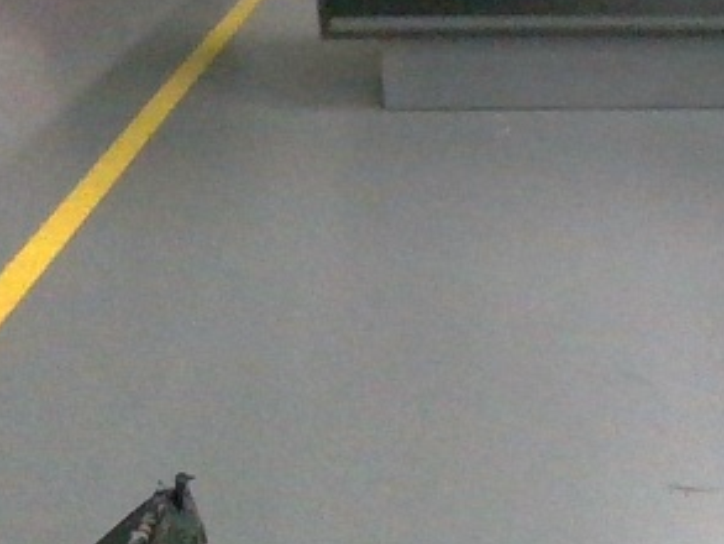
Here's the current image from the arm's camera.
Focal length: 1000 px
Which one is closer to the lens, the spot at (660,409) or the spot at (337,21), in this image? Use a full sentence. Of the spot at (660,409) and the spot at (337,21), the one in front from the camera's view is the spot at (660,409).
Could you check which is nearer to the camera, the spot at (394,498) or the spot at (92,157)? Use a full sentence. Comparing the spot at (394,498) with the spot at (92,157), the nearer to the camera is the spot at (394,498).
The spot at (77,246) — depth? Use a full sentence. Along the camera's viewing axis, the spot at (77,246) is 4.7 ft out.
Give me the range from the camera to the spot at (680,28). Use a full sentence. Relative to the camera, the spot at (680,28) sits at a depth of 5.5 ft.
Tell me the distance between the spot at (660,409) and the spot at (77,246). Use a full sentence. A straight line from the spot at (660,409) to the spot at (77,246) would be 2.8 ft long.
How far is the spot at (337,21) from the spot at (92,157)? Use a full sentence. The actual distance between the spot at (337,21) and the spot at (92,157) is close to 1.5 ft.
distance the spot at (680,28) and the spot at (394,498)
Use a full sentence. A straight line from the spot at (680,28) to the spot at (394,498) would be 3.7 ft long.
